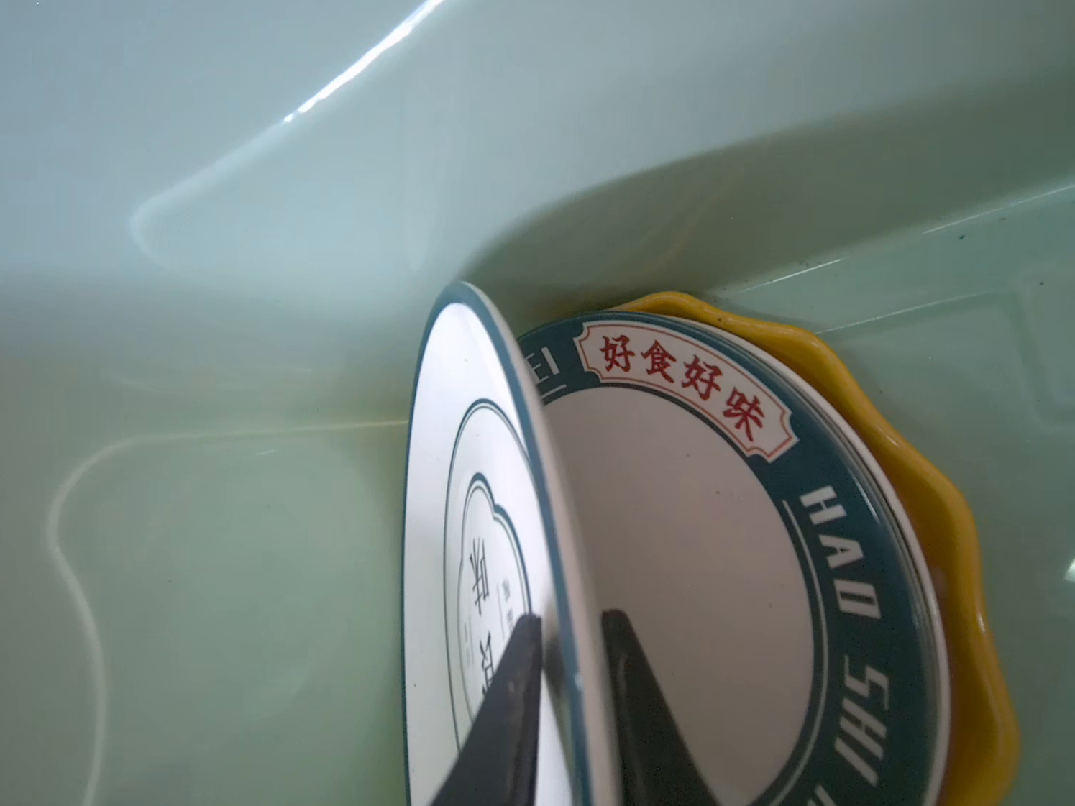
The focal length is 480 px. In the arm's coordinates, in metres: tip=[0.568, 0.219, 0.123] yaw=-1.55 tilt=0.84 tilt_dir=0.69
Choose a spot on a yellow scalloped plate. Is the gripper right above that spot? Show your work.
Yellow scalloped plate: at (985, 740)
Going straight down, the gripper lands at: (689, 565)
Gap right in the image ~ 0.068 m
Gap up in the image ~ -0.030 m
Image right, in the arm's axes = (cos(yaw), sin(yaw)) = (cos(-1.55), sin(-1.55)) = (0.021, -1.000)
Image up, in the arm's axes = (-sin(yaw), cos(yaw)) = (1.000, 0.021)
Move = gap right * image right + gap up * image up = 0.068 * (0.021, -1.000) + (-0.030) * (1.000, 0.021) = (-0.029, -0.069) m
Target = tip + move = (0.568, 0.219) + (-0.029, -0.069) = (0.539, 0.150) m
Distance to move = sqrt((-0.029)**2 + (-0.069)**2) = 0.075 m
Lined up (within 0.02 m)? 0.075 >= 0.02, so no
